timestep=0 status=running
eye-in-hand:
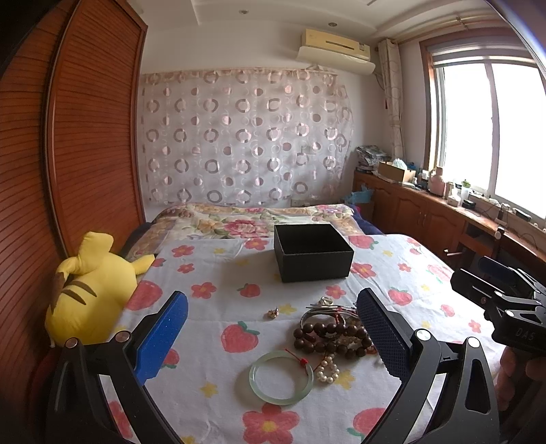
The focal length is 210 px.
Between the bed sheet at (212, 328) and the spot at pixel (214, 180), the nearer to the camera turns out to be the bed sheet at (212, 328).
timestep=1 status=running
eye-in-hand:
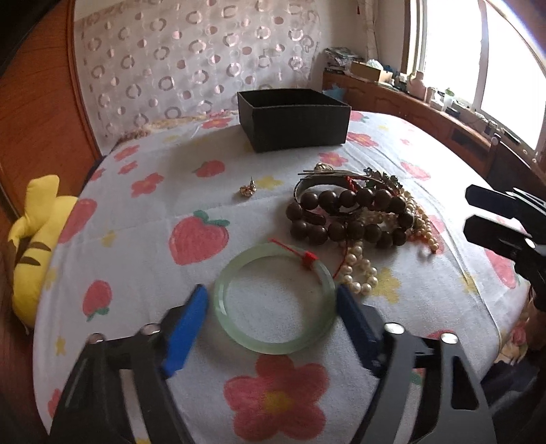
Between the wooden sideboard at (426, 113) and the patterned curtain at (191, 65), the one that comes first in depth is the wooden sideboard.
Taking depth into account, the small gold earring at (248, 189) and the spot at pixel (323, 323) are 13 cm apart.
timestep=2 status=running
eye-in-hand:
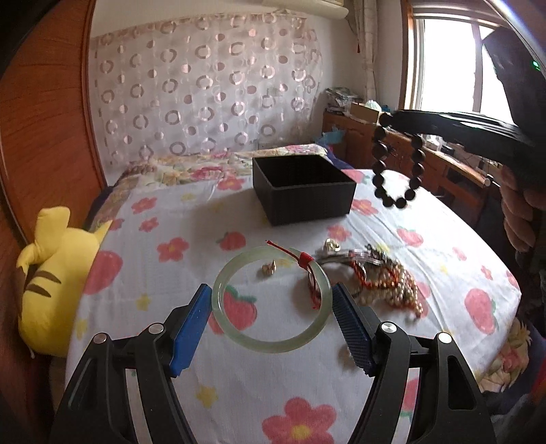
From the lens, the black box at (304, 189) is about 26 cm away.
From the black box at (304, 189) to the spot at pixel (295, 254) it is 14 cm.
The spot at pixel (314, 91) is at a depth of 183 cm.
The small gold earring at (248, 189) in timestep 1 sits 18 cm from the camera.
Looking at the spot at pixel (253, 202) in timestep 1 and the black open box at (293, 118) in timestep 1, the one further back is the black open box at (293, 118) in timestep 1.
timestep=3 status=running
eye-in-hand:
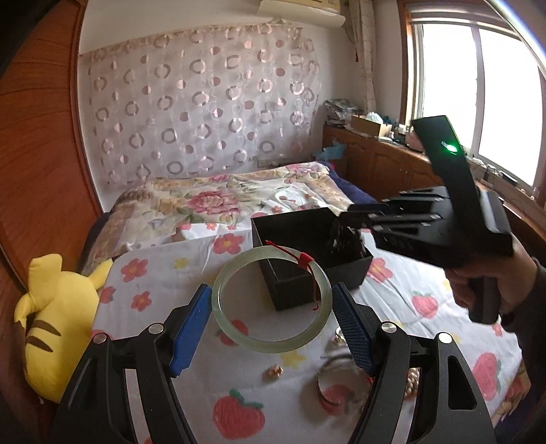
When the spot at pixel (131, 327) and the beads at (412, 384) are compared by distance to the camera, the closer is the beads at (412, 384).
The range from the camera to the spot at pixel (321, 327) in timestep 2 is 11 cm.
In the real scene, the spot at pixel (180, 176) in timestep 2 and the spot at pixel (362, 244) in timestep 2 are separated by 105 cm, point to point.
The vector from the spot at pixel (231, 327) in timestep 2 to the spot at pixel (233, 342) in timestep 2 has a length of 7 cm.
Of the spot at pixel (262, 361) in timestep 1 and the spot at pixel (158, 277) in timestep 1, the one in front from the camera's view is the spot at pixel (262, 361) in timestep 1.
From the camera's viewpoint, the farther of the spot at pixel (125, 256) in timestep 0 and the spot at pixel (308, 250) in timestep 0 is the spot at pixel (125, 256) in timestep 0.
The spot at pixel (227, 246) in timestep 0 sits 47 cm from the camera.
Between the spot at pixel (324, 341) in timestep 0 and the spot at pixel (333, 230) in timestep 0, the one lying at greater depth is the spot at pixel (333, 230) in timestep 0.
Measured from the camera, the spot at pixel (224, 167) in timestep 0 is 204 cm away.
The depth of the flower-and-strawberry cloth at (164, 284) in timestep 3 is 27 cm.
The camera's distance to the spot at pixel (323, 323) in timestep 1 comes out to 11 cm.
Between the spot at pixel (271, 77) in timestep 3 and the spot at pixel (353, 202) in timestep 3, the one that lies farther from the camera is the spot at pixel (271, 77) in timestep 3.
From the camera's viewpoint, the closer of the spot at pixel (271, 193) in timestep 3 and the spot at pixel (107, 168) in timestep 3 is the spot at pixel (271, 193) in timestep 3.
